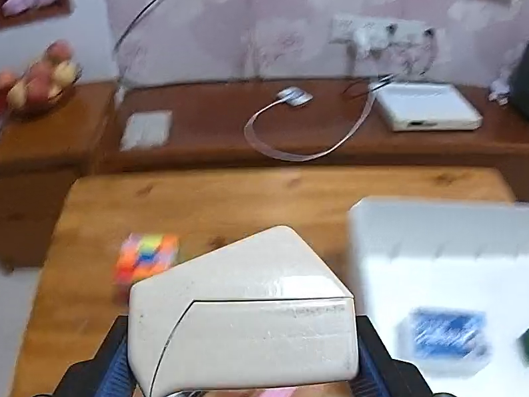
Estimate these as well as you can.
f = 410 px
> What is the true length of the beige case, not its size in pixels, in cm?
5.7
